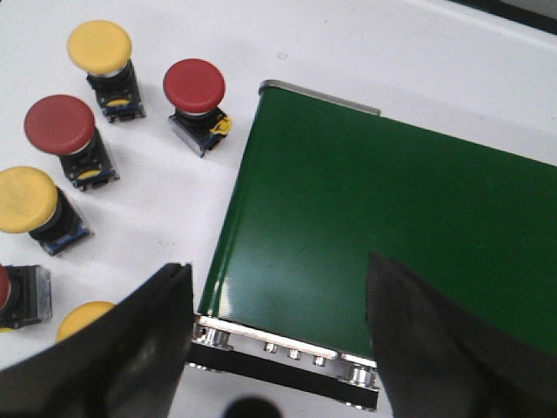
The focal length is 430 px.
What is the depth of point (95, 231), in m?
0.305
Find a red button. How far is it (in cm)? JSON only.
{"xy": [194, 83], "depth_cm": 26.7}
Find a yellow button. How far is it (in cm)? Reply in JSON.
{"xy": [28, 191], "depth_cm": 23.4}
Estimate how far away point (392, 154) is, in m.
0.276
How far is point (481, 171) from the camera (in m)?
0.281
